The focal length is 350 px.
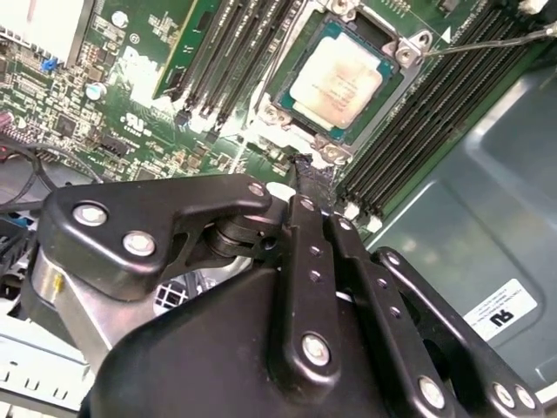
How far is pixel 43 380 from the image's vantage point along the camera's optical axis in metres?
0.228

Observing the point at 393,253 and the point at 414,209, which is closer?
the point at 393,253

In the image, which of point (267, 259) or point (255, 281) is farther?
point (267, 259)

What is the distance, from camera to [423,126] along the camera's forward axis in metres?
0.219

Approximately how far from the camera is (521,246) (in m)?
0.156

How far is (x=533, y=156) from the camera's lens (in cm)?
17.5

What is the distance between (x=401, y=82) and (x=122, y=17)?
0.162 meters

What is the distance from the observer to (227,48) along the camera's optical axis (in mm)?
194

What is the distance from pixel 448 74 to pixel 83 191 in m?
0.206

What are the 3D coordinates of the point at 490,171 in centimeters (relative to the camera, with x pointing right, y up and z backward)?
(12.1, 2.0, -19.4)

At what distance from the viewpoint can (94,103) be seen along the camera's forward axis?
0.703 feet

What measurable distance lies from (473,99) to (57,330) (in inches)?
9.14

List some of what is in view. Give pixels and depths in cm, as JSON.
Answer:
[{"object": "cpu", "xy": [339, 78], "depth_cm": 19.7}, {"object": "thin locking lever", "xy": [499, 43], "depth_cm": 18.6}]

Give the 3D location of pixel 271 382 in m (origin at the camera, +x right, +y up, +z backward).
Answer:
(-0.001, -0.031, -0.060)

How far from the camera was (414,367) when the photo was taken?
6.9 centimetres

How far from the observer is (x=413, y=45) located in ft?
0.628

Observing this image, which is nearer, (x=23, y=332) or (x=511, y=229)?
(x=511, y=229)

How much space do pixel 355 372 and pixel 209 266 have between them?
5.4 centimetres
